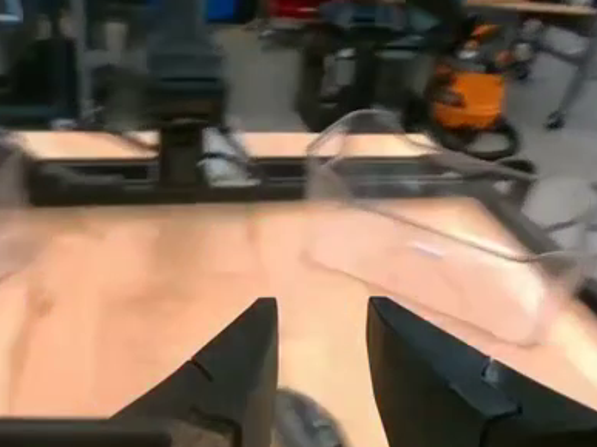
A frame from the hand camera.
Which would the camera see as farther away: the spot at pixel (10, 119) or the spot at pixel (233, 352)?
The spot at pixel (10, 119).
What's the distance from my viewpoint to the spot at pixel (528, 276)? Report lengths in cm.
51 centimetres.
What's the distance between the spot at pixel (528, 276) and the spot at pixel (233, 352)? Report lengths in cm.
50 centimetres.
